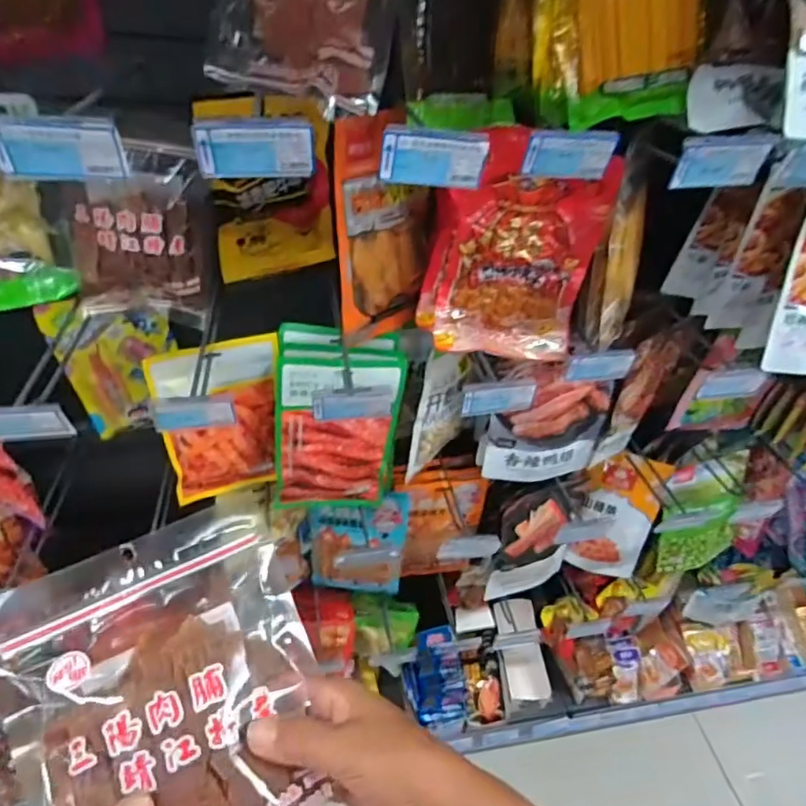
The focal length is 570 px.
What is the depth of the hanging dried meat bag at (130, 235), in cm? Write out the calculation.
Endpoints: (132, 140), (131, 309)
Physical span: about 19.1 cm
Span in pixels = sqrt((132 - 131)^2 + (309 - 140)^2) = 169 px
Depth = focal length * physical span / span in pixels = 570 * 19.1 / 169 = 64.4 cm
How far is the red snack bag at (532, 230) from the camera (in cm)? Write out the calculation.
Endpoints: (524, 126), (456, 352)
Physical span: about 27.2 cm
Span in pixels = sqrt((524 - 456)^2 + (352 - 126)^2) = 236 px
Depth = focal length * physical span / span in pixels = 570 * 27.2 / 236 = 65.7 cm
